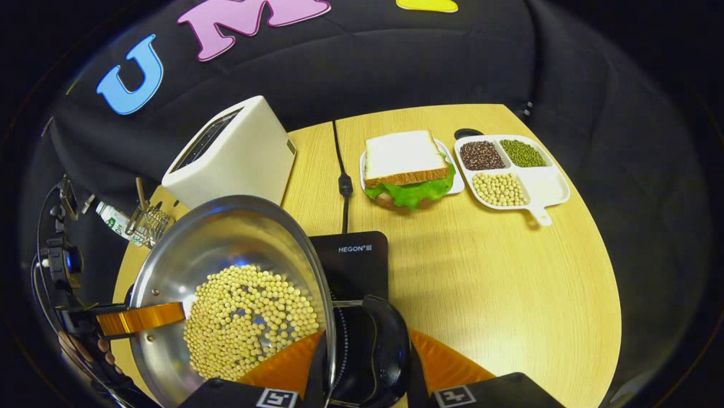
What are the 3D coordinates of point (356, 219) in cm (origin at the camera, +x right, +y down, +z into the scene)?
(-0.7, 2.3, 31.3)

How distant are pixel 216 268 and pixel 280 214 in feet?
0.451

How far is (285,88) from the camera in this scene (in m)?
0.550

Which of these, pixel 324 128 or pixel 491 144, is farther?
pixel 324 128

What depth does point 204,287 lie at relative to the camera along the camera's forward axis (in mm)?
212

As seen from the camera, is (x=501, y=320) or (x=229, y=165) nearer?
(x=501, y=320)

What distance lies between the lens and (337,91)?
581 millimetres

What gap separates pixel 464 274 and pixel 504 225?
3.51 inches

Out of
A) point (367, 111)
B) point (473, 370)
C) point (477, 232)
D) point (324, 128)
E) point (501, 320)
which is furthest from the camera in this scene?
point (367, 111)

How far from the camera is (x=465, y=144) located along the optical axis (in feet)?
1.112

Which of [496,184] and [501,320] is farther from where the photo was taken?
[496,184]

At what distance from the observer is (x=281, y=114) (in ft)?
2.035

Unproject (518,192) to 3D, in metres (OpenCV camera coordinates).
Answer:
(0.206, -0.024, 0.258)

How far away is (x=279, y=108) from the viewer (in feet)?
1.977

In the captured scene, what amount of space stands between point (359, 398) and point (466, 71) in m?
0.785

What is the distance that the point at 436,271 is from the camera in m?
0.235

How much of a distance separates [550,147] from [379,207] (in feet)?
2.482

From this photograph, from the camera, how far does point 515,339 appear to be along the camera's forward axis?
0.158 metres

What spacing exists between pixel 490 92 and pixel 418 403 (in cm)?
82.9

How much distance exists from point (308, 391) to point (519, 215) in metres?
0.301

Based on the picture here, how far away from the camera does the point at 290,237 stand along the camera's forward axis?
172mm

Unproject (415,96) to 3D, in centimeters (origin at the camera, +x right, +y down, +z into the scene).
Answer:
(15.3, -36.5, 61.2)

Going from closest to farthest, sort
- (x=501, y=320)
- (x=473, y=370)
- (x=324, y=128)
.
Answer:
(x=473, y=370) < (x=501, y=320) < (x=324, y=128)
